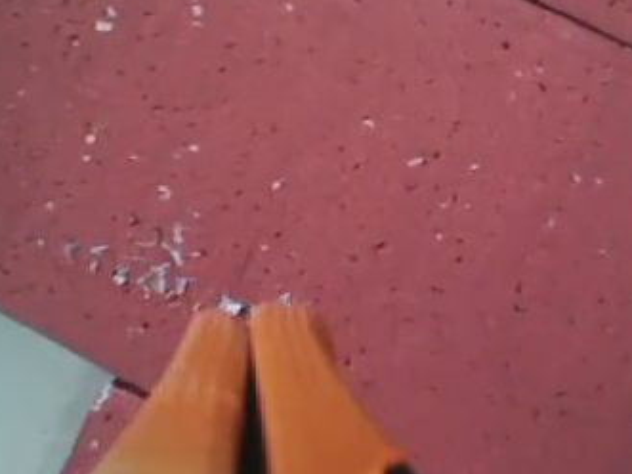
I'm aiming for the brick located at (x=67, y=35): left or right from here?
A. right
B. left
B.

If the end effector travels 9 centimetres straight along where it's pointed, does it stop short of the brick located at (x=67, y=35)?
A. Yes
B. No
A.

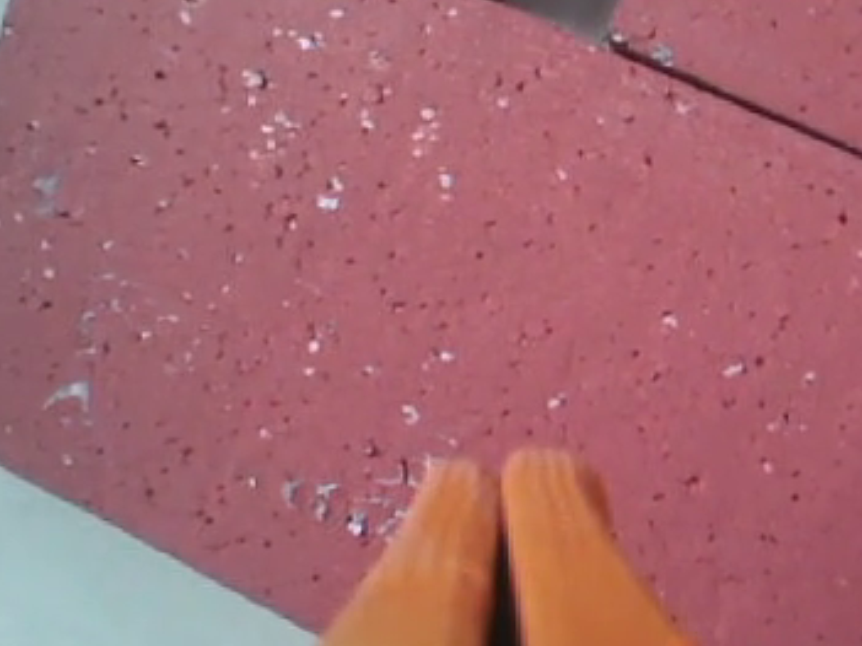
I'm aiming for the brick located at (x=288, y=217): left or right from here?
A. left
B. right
A.

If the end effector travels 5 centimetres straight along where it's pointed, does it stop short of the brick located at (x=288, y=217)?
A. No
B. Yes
B.

